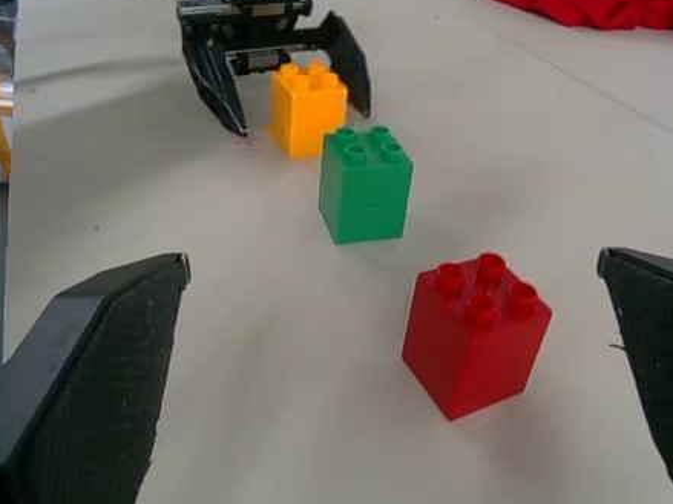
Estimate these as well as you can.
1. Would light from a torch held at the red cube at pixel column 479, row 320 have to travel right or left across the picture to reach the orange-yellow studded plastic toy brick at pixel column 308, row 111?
left
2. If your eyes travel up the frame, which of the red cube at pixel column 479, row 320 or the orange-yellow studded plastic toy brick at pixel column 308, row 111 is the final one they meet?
the orange-yellow studded plastic toy brick
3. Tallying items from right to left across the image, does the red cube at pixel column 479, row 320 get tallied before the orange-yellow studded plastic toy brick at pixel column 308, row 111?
yes
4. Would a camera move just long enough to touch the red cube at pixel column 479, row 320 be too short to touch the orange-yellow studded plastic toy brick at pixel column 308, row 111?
yes
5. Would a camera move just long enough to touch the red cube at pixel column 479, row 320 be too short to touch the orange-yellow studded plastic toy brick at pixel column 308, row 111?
yes
